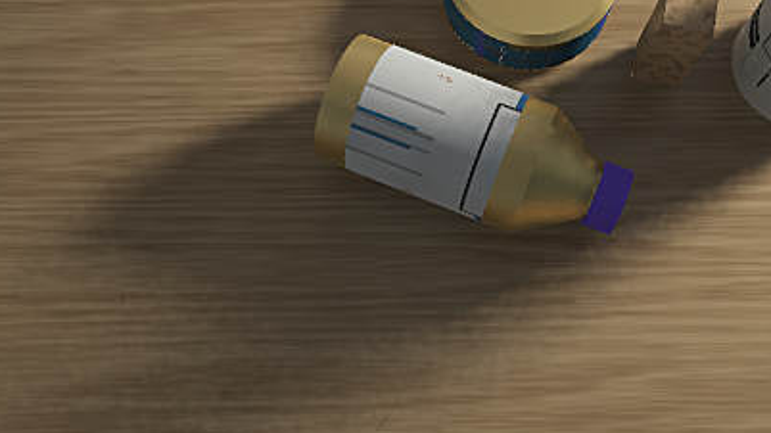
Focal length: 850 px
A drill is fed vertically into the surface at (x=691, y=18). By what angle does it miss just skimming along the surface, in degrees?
89
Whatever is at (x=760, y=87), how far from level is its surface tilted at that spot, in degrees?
90
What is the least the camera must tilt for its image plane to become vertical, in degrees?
75
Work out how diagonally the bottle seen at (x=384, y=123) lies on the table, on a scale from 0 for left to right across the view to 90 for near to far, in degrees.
23
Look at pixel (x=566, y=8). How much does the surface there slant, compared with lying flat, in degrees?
0
